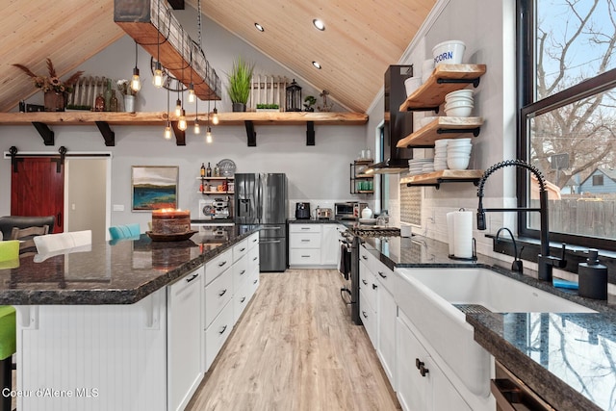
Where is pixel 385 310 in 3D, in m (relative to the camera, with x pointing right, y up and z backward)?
(0.50, -0.68, -2.07)

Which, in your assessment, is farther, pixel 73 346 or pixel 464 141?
pixel 464 141

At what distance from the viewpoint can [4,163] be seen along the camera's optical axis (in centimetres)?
634

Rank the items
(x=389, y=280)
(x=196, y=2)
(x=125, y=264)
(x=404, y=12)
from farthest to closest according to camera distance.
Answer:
(x=196, y=2), (x=404, y=12), (x=389, y=280), (x=125, y=264)

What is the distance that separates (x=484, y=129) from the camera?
79.4 inches

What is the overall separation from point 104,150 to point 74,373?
6080mm

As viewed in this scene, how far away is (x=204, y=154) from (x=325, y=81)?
274cm

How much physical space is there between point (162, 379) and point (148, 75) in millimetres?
6529

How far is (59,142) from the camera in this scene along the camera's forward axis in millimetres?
6355

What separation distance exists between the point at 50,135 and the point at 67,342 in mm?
6600

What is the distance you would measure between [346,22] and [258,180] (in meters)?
2.89

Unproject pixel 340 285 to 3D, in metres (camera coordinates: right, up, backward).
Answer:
(0.46, -1.15, -4.64)

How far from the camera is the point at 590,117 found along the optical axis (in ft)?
4.41

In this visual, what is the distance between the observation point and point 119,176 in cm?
636

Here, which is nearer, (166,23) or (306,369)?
(306,369)

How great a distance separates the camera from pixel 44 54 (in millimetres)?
5434

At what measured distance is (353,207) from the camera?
6051mm

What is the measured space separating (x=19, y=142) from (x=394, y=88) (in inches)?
286

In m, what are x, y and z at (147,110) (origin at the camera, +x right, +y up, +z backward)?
(-3.15, 1.87, -6.34)

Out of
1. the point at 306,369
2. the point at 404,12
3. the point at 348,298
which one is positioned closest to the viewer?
the point at 306,369

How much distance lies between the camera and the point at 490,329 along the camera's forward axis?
0.75 metres

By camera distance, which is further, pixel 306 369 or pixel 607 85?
pixel 306 369

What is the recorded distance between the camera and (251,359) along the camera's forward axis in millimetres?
2467
